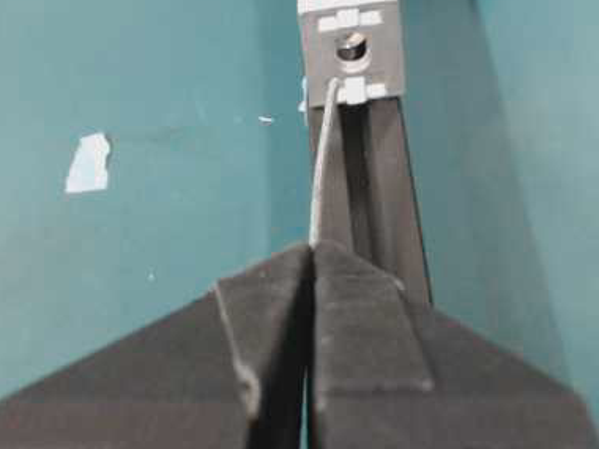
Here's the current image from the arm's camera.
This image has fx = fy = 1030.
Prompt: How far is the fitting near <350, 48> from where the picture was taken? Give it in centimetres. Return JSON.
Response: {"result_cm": 20.3}

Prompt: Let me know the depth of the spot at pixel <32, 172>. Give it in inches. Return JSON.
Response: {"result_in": 10.4}

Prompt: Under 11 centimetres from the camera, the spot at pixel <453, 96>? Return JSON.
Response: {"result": false}

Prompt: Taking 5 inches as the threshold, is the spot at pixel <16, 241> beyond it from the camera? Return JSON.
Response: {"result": true}

